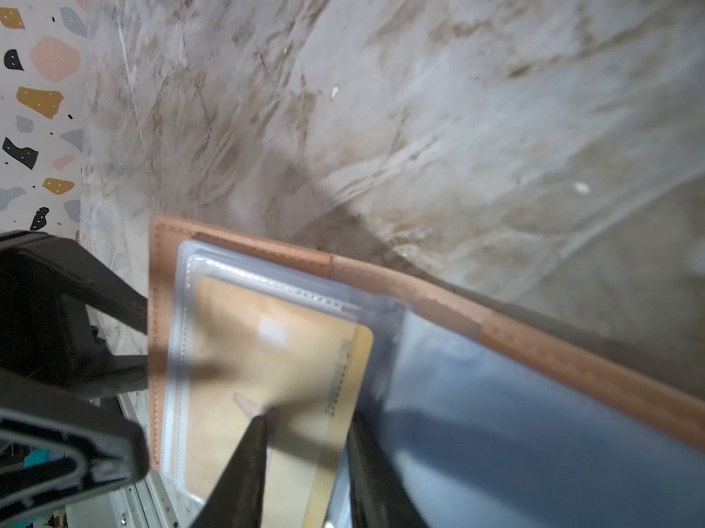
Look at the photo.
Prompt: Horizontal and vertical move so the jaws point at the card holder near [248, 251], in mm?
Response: 17 left; 50 up

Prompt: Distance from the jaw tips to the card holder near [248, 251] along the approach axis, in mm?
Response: 20

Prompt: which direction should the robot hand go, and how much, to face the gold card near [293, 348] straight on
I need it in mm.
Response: 3 left; 29 up

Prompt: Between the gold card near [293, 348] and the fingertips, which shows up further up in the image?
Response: the gold card near [293, 348]

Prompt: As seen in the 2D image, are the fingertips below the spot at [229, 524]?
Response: no

